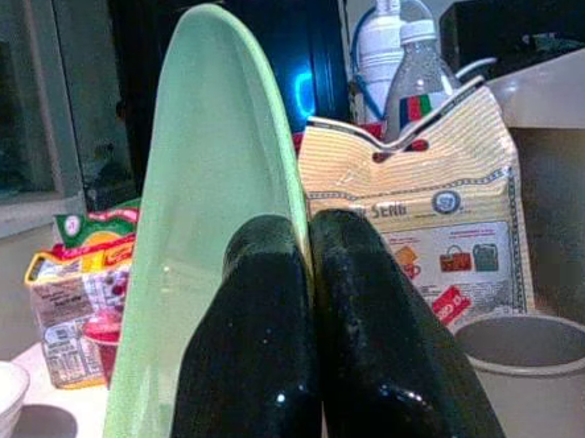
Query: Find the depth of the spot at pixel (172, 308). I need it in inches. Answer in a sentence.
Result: The estimated depth of the spot at pixel (172, 308) from the camera is 9.0 inches.
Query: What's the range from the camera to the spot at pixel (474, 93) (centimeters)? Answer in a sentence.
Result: Looking through the camera, the spot at pixel (474, 93) is about 38.1 centimeters away.
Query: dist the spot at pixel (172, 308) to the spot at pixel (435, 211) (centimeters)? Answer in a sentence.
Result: The spot at pixel (172, 308) and the spot at pixel (435, 211) sit about 20.5 centimeters from each other.
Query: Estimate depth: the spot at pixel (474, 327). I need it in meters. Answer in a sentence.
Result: The spot at pixel (474, 327) has a depth from the camera of 0.366 meters.
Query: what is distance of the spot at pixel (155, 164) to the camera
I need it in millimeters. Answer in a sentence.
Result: In camera coordinates, the spot at pixel (155, 164) has a depth of 226 millimeters.
